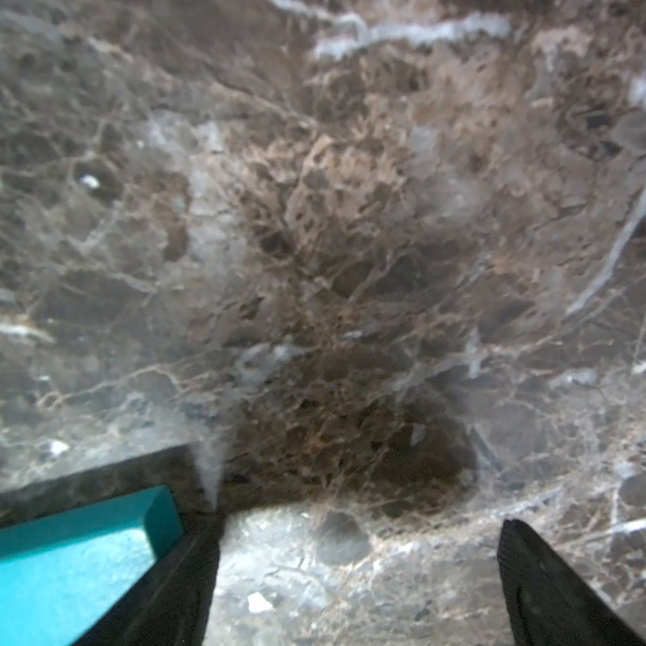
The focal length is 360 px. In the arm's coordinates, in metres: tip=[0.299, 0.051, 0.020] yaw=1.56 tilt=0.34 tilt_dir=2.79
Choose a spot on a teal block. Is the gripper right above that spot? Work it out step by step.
Teal block: pixel (9, 571)
Going straight down, the gripper lands at: (351, 512)
Gap right in the picture ≈ -0.079 m
Gap up in the picture ≈ 0.001 m
Picture right, in the arm's axes = (cos(yaw), sin(yaw)) = (cos(1.56), sin(1.56)) = (0.011, 1.000)
Picture up, in the arm's axes = (-sin(yaw), cos(yaw)) = (-1.000, 0.011)
Move = gap right × picture right + gap up × picture up = -0.079 × (0.011, 1.000) + 0.001 × (-1.000, 0.011) = (-0.002, -0.079) m
Goal = tip + move = (0.299, 0.051) + (-0.002, -0.079) = (0.297, -0.028) m
Distance to move = √((-0.002)² + (-0.079)²) = 0.079 m
Lined up (within 0.02 m)? 0.079 ≥ 0.02, so no
